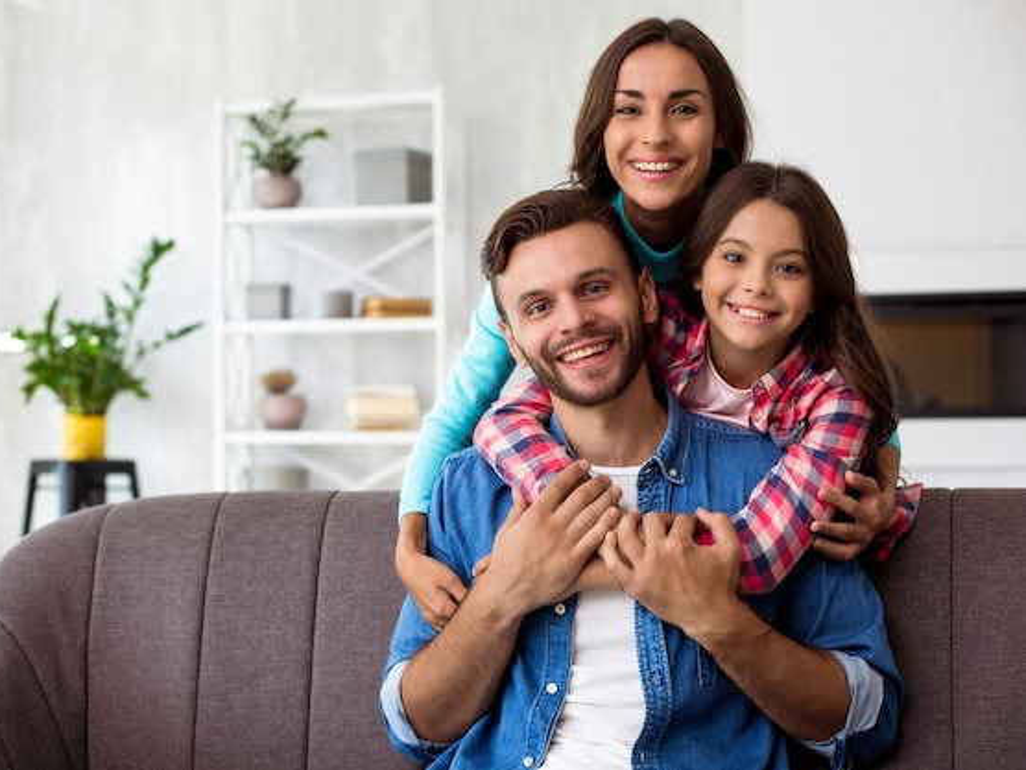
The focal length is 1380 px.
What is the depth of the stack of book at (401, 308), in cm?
495.3
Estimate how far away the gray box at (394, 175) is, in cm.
498.0
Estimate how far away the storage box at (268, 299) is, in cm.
507.8
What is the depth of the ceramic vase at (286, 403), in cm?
509.0
